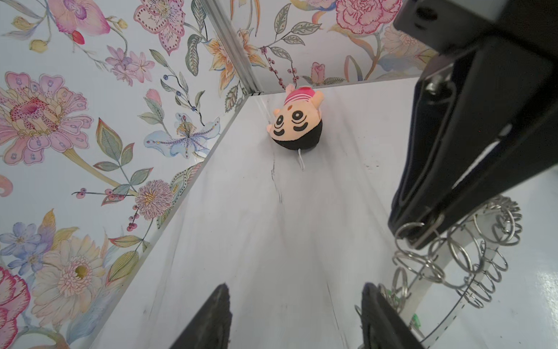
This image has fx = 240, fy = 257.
camera depth of pixel <158, 324> (centimeters) ... 44.1
camera depth of pixel <170, 121> (centimeters) ... 64.4
camera depth of pixel <92, 57> (centimeters) ... 49.1
camera depth of pixel <71, 60> (centimeters) ... 46.6
